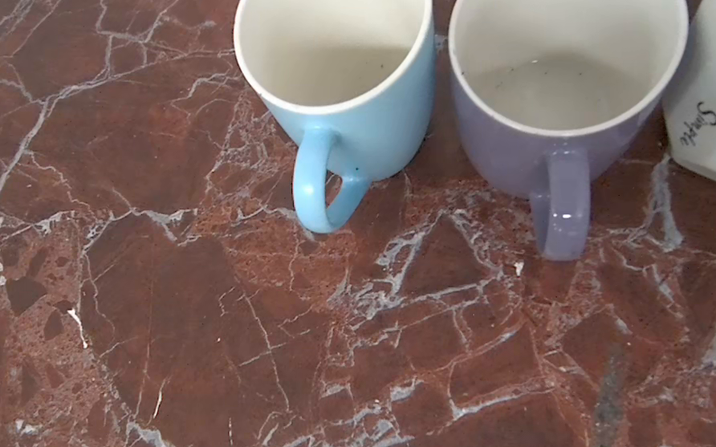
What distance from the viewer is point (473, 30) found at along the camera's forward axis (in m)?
0.248

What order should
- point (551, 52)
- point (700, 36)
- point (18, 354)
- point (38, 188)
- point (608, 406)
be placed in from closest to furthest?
point (700, 36) < point (608, 406) < point (551, 52) < point (18, 354) < point (38, 188)

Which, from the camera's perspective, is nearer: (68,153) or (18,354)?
(18,354)

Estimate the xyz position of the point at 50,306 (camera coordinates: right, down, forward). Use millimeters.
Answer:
(-195, 50, 328)

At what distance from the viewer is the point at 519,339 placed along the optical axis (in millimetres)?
273

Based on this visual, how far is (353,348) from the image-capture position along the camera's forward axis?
286 mm

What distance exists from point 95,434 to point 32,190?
0.536 ft

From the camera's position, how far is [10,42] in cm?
40.0

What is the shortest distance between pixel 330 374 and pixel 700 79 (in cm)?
20.4

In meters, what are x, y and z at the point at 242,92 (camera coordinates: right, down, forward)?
(-0.076, -0.078, 0.345)

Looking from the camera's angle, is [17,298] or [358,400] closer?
[358,400]

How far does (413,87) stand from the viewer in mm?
225

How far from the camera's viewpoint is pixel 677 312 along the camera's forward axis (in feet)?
0.864

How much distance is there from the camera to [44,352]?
320mm

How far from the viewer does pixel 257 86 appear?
0.223 meters

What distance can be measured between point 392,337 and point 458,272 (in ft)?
0.154

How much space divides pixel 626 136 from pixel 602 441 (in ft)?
0.424

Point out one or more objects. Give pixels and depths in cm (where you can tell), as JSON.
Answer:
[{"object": "blue mug", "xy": [342, 71]}, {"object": "purple mug", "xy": [563, 58], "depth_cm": 29.5}]
